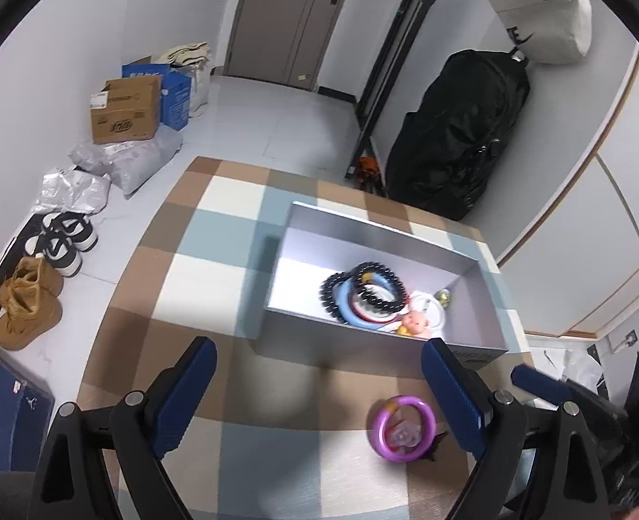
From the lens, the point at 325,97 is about 83.3 inches away.
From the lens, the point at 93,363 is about 5.1 inches away.
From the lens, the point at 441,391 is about 3.3 inches away.
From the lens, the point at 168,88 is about 33.5 inches away.
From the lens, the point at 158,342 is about 6.3 inches away.
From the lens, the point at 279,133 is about 53.8 inches away.
